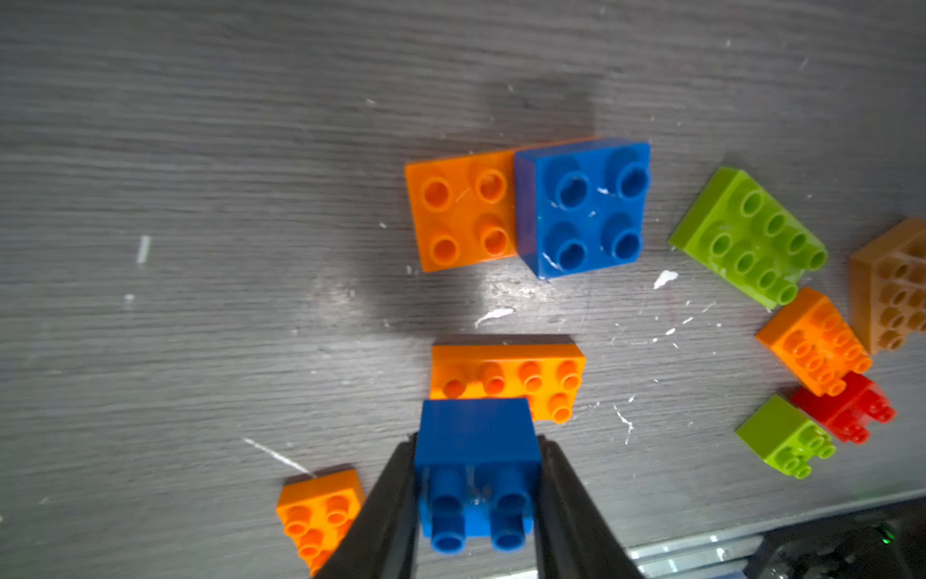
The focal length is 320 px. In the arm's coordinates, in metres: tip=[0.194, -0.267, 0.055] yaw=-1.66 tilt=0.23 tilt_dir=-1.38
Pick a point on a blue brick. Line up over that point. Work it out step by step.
Blue brick: pixel (475, 426)
Spot straight below the gripper: (469, 463)
Gap right in the picture ≈ 0.000 m
Gap up in the picture ≈ 0.022 m
Picture right, in the arm's axes = (cos(yaw), sin(yaw)) = (cos(-1.66), sin(-1.66)) = (-0.089, -0.996)
Picture up, in the arm's axes = (-sin(yaw), cos(yaw)) = (0.996, -0.089)
Move = gap right · picture right + gap up · picture up = 0.000 · (-0.089, -0.996) + 0.022 · (0.996, -0.089) = (0.022, -0.002) m
Goal = tip + move = (0.194, -0.267) + (0.022, -0.002) = (0.216, -0.269) m
Distance to move = √(0.022² + (-0.002)²) = 0.022 m
Lined up to begin with (within 0.02 m)? 0.022 ≥ 0.02, so no
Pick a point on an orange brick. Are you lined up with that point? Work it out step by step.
Orange brick: pixel (506, 375)
Spot straight below the gripper: (469, 463)
Gap right in the picture ≈ 0.021 m
Gap up in the picture ≈ 0.004 m
Picture right, in the arm's axes = (cos(yaw), sin(yaw)) = (cos(-1.66), sin(-1.66)) = (-0.089, -0.996)
Picture up, in the arm's axes = (-sin(yaw), cos(yaw)) = (0.996, -0.089)
Move = gap right · picture right + gap up · picture up = 0.021 · (-0.089, -0.996) + 0.004 · (0.996, -0.089) = (0.002, -0.021) m
Goal = tip + move = (0.194, -0.267) + (0.002, -0.021) = (0.196, -0.288) m
Distance to move = √(0.002² + (-0.021)²) = 0.021 m
Lined up (within 0.02 m)? 0.021 ≥ 0.02, so no
